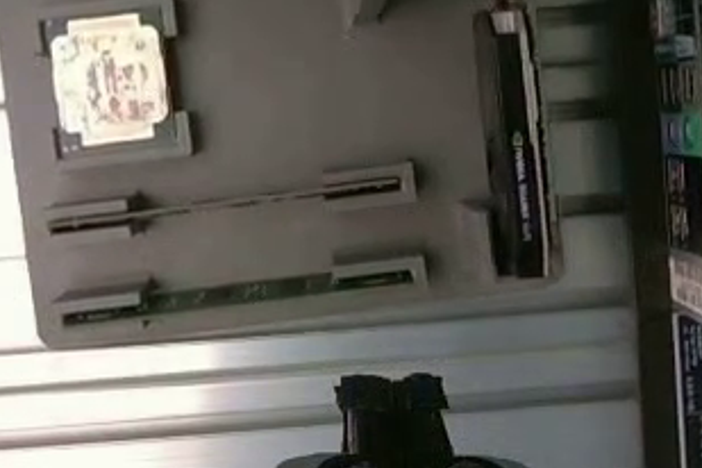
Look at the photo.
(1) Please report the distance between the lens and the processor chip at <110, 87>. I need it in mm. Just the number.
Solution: 349
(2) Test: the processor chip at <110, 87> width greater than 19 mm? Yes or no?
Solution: Yes.
